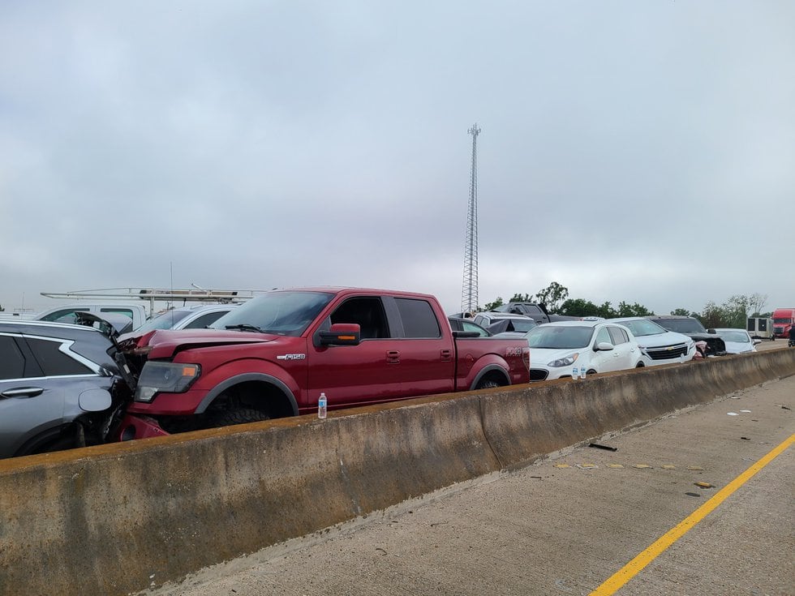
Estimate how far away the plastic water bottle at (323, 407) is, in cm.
463.7
